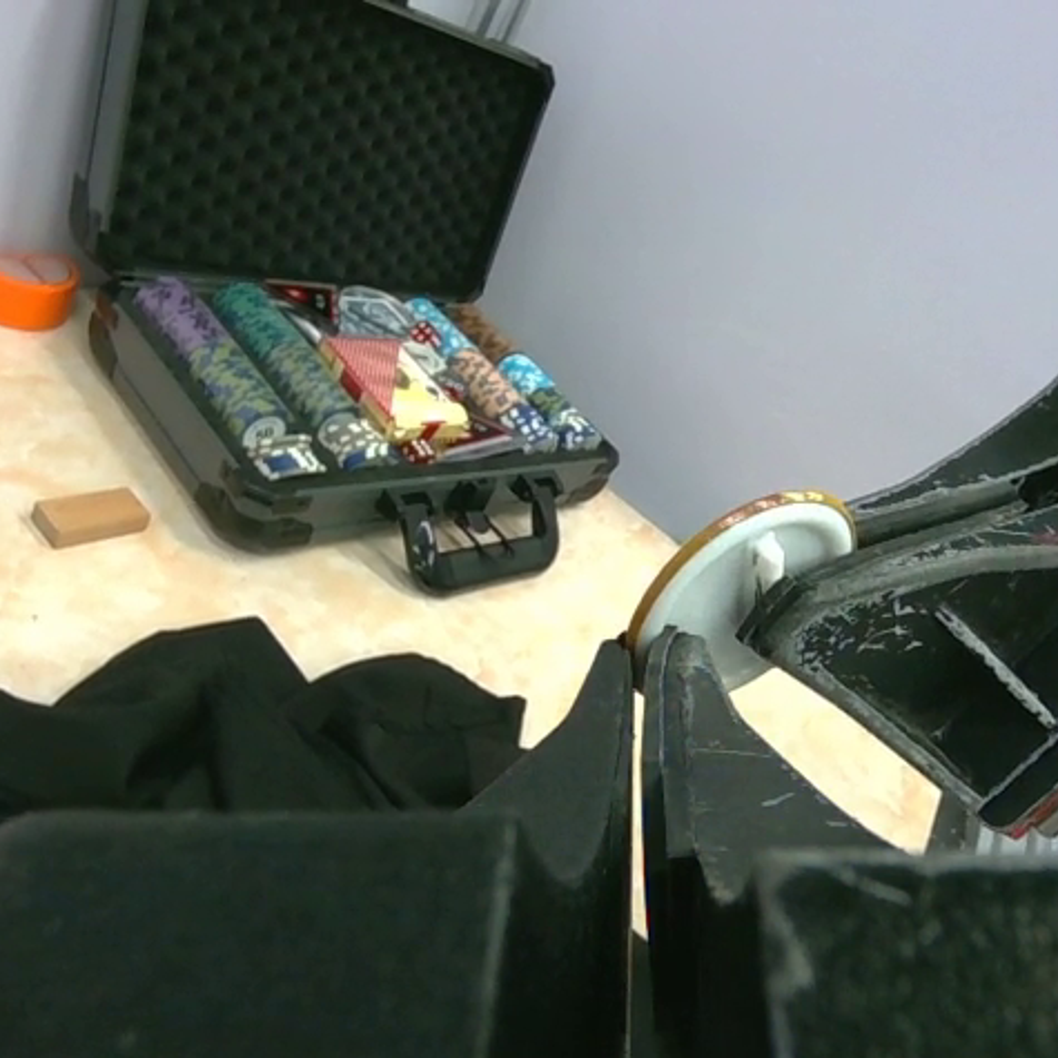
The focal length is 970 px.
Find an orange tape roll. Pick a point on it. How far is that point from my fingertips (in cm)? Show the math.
Where the fingertips would meet: pixel (657, 660), depth ≈ 14.9 cm
Orange tape roll: pixel (14, 288), depth ≈ 58.7 cm
Ahead = object depth − fingertip depth = 58.7 − 14.9 = 43.8 cm
Right of the fingertips ≈ -39.7 cm
Down from the fingertips ≈ -17.1 cm
Straight-line distance = √(ahead² + right² + down²) = √(43.8² + (-39.7)² + (-17.1)²) = 61.5 cm
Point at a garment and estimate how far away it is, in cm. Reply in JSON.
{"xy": [199, 729], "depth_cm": 40.2}
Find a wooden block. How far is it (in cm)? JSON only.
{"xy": [87, 517], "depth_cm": 50.1}
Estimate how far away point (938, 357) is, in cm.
75.0
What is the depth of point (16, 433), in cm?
53.6
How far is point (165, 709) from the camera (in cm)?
38.5
